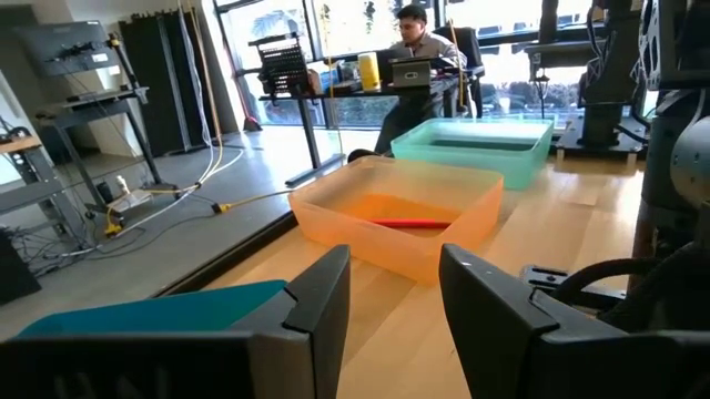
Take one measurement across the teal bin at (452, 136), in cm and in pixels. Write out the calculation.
Physical span ≈ 26.9 cm
Edge pixels: (393, 151), (547, 155)
Apparent span = √((547 - 393)² + (155 - 151)²) = 154 px
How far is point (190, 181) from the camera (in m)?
3.746
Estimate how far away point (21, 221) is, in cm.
282.5
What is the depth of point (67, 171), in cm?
353.9
